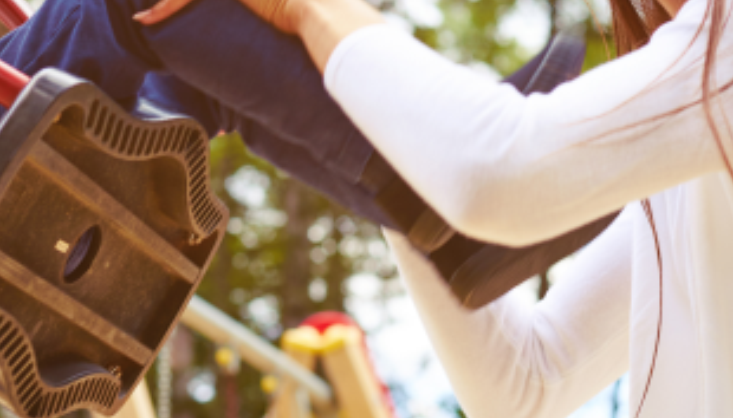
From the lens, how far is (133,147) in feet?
3.86

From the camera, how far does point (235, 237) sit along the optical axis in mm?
12885

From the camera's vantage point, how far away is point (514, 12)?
10.5m

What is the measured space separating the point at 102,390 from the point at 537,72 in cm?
58

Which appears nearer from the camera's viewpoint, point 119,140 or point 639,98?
point 639,98

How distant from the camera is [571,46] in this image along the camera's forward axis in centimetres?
150

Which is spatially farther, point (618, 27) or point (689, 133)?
point (618, 27)

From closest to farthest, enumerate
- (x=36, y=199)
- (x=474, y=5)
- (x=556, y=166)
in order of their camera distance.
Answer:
(x=556, y=166), (x=36, y=199), (x=474, y=5)

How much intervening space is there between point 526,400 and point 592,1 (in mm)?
462

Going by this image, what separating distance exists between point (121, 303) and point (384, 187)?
11.6 inches

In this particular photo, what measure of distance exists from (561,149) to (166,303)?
0.54 meters

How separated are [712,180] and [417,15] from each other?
9.37 meters

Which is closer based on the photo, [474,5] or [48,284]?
[48,284]

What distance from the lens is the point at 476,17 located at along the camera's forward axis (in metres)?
10.3

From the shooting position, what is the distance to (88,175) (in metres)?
1.18

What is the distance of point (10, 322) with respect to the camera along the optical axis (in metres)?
1.16

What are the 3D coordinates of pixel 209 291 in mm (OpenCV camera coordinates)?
(-1569, 826, 13045)

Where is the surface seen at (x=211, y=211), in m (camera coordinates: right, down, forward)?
(-0.16, 0.00, 1.32)

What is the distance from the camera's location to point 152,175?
127 centimetres

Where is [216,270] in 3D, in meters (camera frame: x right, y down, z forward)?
(-1.45, 0.59, 12.60)

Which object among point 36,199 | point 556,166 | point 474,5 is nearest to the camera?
point 556,166

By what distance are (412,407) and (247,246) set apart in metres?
3.43

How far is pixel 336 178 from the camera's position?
130 cm
